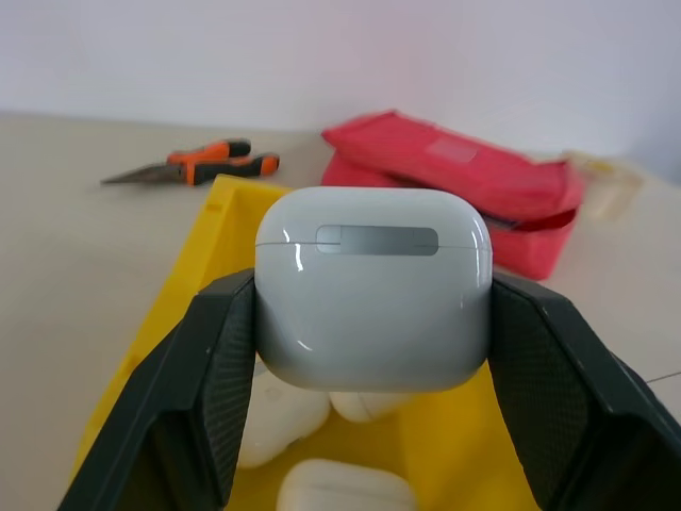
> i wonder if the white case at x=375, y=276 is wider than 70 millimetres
No
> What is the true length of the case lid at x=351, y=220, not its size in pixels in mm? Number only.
46
